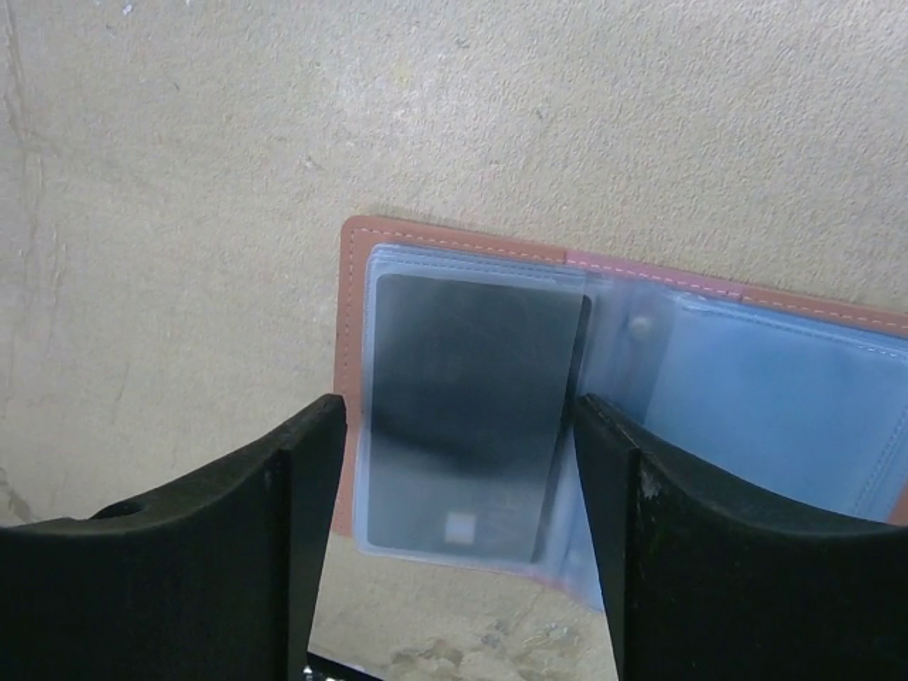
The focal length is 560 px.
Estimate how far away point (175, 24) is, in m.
0.147
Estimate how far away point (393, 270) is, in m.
0.146
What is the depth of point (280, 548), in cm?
9.7
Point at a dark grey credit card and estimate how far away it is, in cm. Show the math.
Location: (474, 361)
Endpoints: (371, 409), (565, 429)
Apparent size = √((565 − 371)² + (429 − 409)²) = 195 px
Real size ≈ 5.5 cm
Depth = focal length × real size / apparent size = 560 × 5.5 / 195 = 15.8 cm
